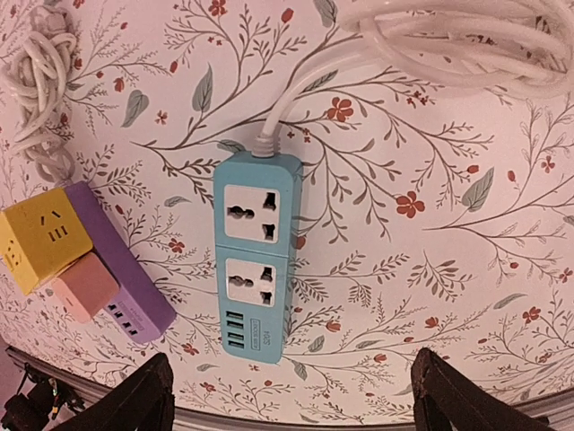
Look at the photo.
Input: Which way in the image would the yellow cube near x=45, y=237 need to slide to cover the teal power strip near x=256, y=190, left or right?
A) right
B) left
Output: A
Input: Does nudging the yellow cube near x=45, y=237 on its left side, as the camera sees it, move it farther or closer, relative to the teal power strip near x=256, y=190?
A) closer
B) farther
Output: A
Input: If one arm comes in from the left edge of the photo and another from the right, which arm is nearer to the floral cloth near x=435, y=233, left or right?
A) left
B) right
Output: B
